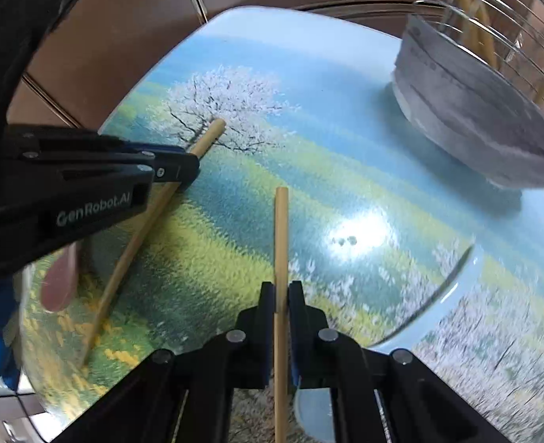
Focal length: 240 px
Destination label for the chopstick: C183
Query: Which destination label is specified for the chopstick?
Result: The destination label specified for the chopstick is C183.
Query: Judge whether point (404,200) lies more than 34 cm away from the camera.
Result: no
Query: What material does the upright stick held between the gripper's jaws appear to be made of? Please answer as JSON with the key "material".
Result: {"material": "wood"}
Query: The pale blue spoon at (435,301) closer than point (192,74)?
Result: yes
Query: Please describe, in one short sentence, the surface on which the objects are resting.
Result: The objects rest on a mat or board printed with a blue, green and white tree-like pattern.
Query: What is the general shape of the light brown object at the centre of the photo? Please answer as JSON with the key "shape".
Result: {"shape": "long, thin and straight"}
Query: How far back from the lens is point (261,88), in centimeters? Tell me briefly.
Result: In this image, the depth of point (261,88) is roughly 18.2 cm.
